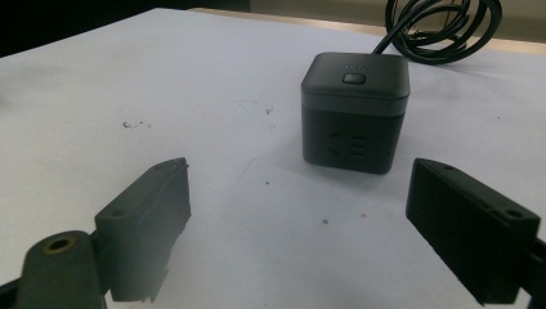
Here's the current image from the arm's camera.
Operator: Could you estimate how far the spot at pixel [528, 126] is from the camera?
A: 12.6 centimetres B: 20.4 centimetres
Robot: B
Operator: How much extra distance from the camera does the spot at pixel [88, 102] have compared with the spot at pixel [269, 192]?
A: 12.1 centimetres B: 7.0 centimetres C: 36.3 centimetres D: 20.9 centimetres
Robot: A
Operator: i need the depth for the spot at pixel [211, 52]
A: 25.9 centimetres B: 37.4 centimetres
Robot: B
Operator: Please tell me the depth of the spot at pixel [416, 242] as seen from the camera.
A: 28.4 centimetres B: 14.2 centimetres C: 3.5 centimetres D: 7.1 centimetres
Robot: B
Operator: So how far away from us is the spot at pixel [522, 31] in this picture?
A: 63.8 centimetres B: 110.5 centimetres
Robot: B
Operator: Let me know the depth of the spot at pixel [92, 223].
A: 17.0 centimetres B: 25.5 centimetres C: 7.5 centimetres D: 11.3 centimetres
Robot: A
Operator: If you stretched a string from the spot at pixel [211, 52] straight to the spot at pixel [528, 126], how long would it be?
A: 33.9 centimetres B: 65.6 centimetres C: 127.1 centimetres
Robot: A
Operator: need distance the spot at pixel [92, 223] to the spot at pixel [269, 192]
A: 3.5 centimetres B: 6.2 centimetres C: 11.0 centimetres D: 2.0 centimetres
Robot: C
